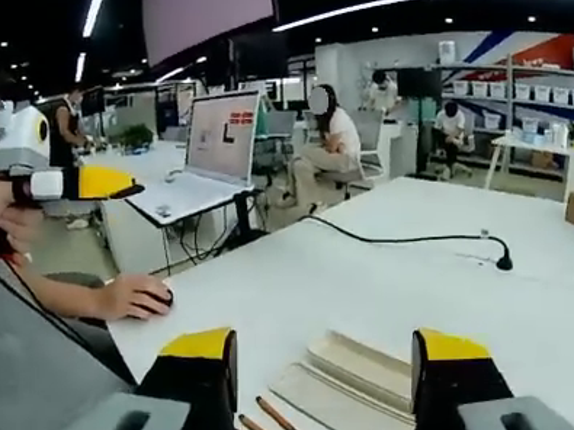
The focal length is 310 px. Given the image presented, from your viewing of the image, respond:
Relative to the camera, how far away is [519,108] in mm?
3795

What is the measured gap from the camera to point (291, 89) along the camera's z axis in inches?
248.18

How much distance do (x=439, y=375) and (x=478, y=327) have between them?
406mm

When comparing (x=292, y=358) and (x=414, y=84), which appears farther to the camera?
(x=414, y=84)

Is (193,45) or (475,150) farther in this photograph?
(475,150)

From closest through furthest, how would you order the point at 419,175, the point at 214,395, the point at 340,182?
the point at 214,395
the point at 340,182
the point at 419,175

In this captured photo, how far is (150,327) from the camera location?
450 millimetres

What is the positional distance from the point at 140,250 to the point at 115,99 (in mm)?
3802

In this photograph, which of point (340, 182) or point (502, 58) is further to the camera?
point (502, 58)

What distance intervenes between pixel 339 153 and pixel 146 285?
2.128 metres

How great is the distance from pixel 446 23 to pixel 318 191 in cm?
484.0

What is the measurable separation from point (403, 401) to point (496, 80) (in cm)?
577.1

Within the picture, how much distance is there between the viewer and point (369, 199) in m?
0.986

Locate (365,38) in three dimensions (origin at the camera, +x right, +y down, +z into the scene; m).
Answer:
(1.619, -3.786, 5.665)

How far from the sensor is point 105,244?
2710 millimetres

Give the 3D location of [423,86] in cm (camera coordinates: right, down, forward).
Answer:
(184.0, -175.0, 363.3)

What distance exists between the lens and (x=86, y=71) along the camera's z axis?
177.56 inches

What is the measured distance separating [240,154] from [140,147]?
283.3cm

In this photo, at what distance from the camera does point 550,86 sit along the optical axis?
329.2cm

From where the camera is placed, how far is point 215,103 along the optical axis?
0.849 meters

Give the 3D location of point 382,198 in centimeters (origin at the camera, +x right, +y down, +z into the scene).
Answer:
(31.8, -5.4, 98.9)

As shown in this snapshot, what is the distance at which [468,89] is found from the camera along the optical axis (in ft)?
14.776

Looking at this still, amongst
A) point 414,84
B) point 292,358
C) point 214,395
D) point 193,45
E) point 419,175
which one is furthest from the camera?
point 419,175
